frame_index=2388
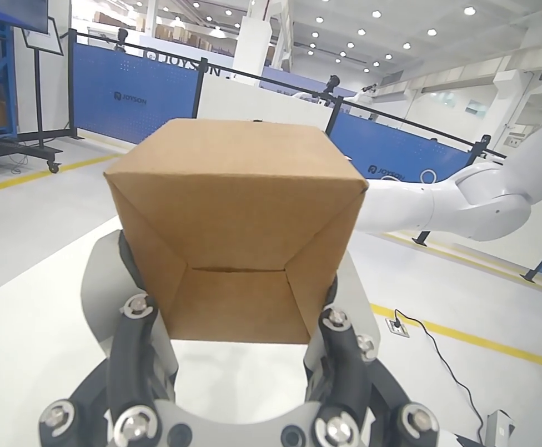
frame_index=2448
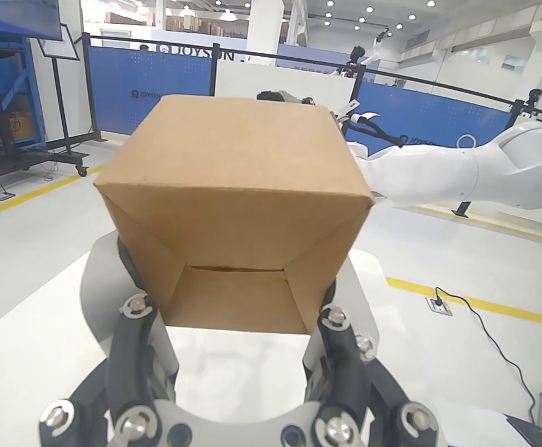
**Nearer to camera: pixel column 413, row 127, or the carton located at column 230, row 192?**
the carton located at column 230, row 192

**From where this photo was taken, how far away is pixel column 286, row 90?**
274.5 centimeters

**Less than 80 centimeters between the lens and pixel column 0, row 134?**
no

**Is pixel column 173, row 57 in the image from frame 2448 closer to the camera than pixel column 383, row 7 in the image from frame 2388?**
yes

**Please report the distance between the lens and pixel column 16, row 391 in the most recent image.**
22.5 centimeters

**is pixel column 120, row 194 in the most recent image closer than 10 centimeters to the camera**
yes

